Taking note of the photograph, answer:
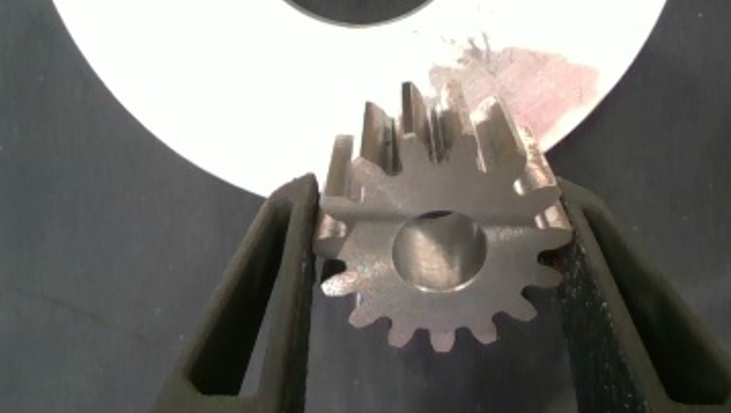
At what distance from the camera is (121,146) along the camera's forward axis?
0.167m

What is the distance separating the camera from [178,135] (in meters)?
0.159

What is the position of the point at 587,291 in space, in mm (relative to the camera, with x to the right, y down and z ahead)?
(33, 13, 98)

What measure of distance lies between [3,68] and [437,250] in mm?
117

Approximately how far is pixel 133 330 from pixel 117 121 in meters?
0.061

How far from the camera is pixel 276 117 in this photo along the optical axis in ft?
0.515

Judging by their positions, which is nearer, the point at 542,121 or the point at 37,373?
the point at 542,121

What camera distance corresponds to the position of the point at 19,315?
0.186m

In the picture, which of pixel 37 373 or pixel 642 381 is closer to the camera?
pixel 642 381

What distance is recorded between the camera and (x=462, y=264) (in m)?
0.112

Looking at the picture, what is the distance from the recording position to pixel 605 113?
0.162 metres

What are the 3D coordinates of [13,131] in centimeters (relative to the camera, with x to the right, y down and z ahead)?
(-8.8, -1.9, 16.6)

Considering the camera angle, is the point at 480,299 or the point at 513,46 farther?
the point at 513,46

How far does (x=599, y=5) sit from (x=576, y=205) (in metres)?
0.057

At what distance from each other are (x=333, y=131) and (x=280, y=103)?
0.014 metres

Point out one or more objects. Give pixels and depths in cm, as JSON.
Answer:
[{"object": "smaller gear", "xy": [442, 246], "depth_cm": 11.4}, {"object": "white disc", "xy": [150, 37], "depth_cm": 15.0}]

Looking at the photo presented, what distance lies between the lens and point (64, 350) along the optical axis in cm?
19.0

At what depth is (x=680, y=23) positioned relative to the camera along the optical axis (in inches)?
6.07
